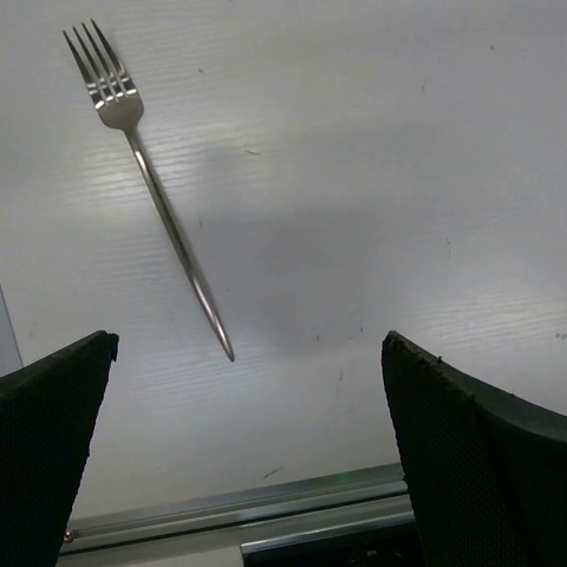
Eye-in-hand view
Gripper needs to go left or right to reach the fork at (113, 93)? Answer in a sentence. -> To bring the tool in line with the fork at (113, 93), nudge it left.
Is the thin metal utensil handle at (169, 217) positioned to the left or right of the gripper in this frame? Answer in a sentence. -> With respect to the fingers, the thin metal utensil handle at (169, 217) is located on the left.
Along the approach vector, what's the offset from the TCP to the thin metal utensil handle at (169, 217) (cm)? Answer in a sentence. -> To be level with the thin metal utensil handle at (169, 217), the gripper must still advance 14.0 cm.
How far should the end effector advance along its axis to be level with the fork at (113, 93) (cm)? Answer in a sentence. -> Along the tool axis, the fork at (113, 93) sits beyond the tool tip by 18.2 cm.
